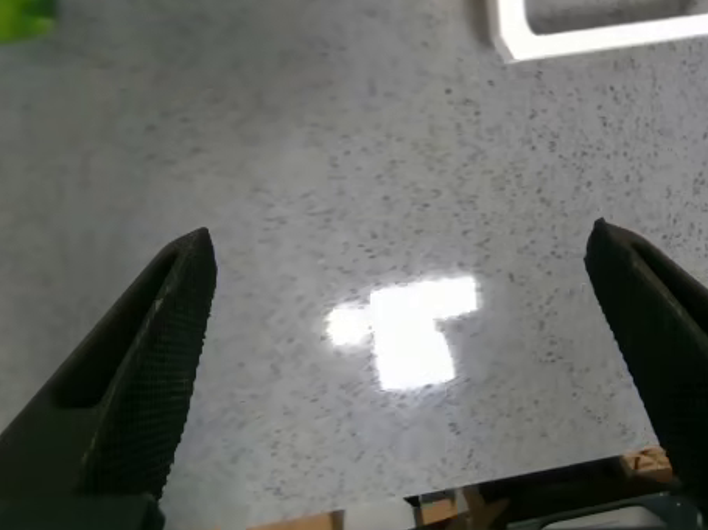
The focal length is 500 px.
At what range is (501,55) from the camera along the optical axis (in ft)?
0.925

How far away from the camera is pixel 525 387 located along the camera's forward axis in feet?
1.191

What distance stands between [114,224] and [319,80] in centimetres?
15.7

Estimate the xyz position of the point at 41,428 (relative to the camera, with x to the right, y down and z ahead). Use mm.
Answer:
(-43, 23, 70)

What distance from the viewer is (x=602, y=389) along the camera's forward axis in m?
0.368

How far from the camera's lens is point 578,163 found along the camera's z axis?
0.330 metres

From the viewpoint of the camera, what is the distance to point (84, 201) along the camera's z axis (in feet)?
1.028

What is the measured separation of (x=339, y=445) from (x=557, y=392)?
0.537 ft

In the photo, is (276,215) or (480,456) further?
(480,456)

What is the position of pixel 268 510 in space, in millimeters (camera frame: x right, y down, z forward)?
(-63, 181, 370)

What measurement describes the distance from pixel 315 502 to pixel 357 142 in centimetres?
26.1

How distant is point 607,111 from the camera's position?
32.3 cm

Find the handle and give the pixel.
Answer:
(616, 20)

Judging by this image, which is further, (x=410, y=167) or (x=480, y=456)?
(x=480, y=456)

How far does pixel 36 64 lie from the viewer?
29.4cm

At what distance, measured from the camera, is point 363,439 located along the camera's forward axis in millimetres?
363

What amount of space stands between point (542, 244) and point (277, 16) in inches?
8.81

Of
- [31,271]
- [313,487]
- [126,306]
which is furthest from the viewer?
[313,487]
